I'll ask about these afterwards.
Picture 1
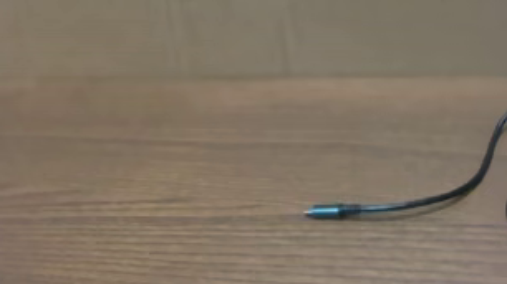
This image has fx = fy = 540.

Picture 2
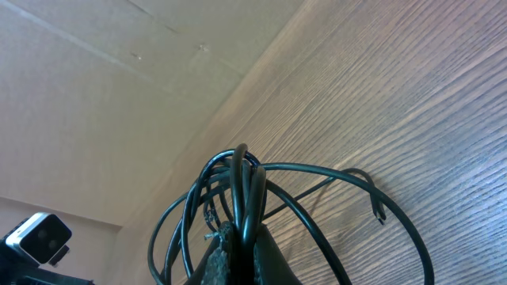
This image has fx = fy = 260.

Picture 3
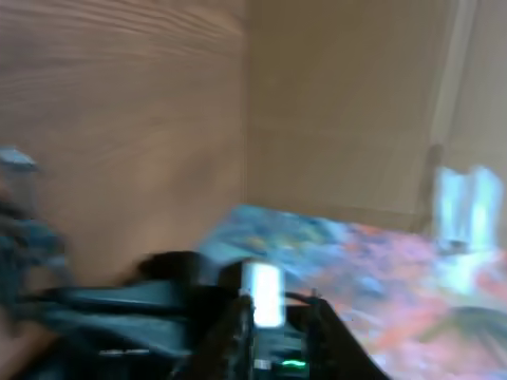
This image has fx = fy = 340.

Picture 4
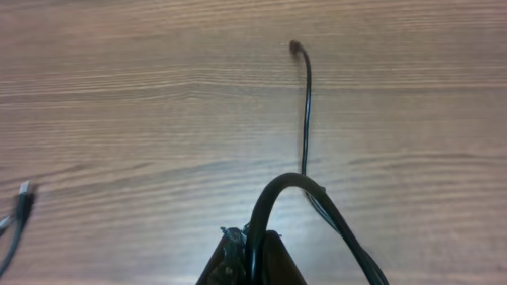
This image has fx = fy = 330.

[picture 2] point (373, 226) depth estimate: 24.1 centimetres.
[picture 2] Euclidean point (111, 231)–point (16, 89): 64.1 centimetres.
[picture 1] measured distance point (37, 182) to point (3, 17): 35.2 centimetres.
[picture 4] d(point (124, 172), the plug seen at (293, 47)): 25.5 centimetres.
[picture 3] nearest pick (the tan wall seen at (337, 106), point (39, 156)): Point (39, 156).
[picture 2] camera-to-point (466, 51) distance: 23.3 centimetres.
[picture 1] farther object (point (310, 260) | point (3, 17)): Point (3, 17).
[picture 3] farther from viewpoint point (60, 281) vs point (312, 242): Point (312, 242).
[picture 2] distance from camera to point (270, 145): 42.6 centimetres.
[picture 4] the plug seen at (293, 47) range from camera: 41.8 centimetres.
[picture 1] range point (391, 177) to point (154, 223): 19.7 centimetres.
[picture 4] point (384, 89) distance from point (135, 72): 31.1 centimetres.
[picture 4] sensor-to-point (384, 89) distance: 39.0 centimetres.
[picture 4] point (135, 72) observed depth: 41.8 centimetres.
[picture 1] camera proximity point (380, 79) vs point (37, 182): Point (37, 182).
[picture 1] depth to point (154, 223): 44.0 centimetres.
